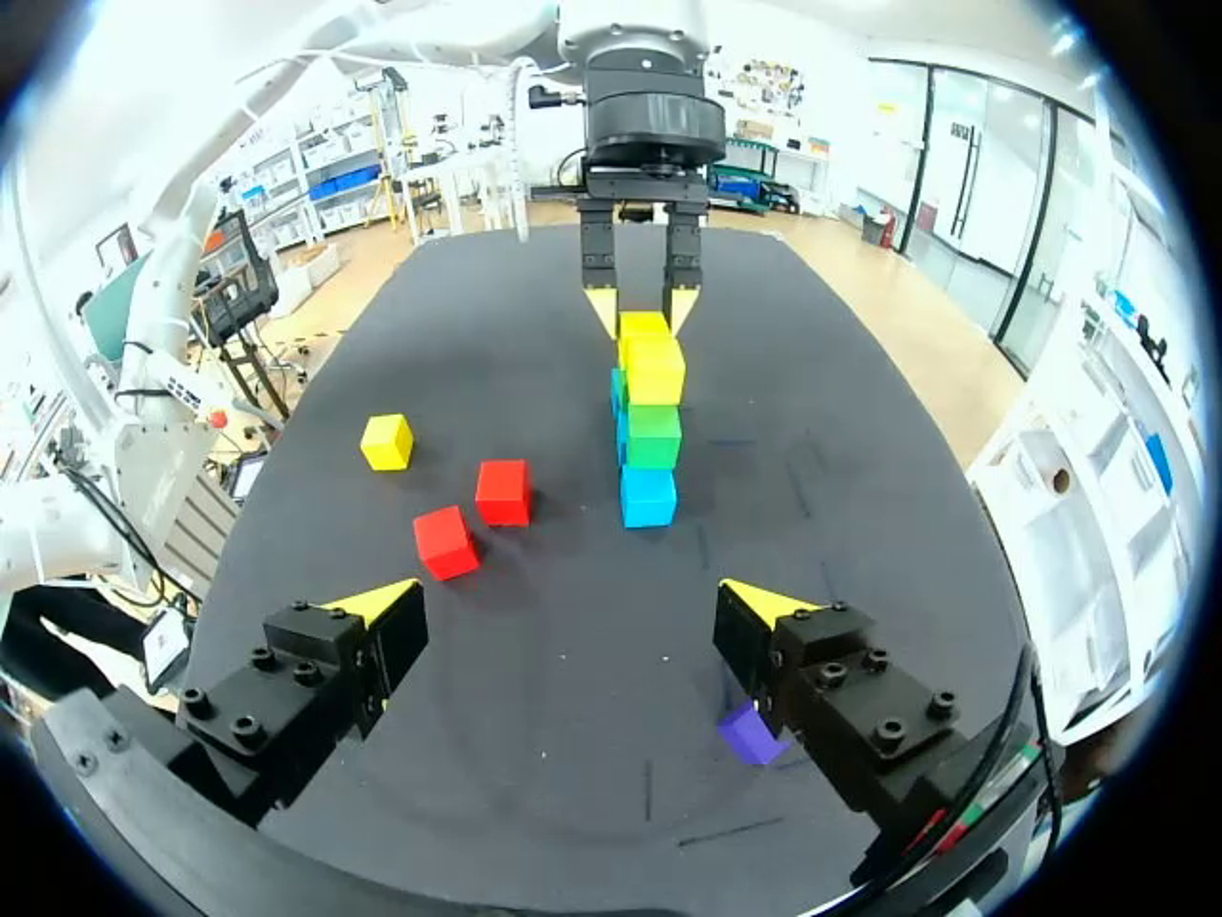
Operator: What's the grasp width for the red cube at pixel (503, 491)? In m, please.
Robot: 0.033 m
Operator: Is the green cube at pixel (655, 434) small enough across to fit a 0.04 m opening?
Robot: yes
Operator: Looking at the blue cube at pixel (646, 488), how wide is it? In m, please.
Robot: 0.033 m
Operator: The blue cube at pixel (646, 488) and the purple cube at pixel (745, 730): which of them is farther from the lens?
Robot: the blue cube
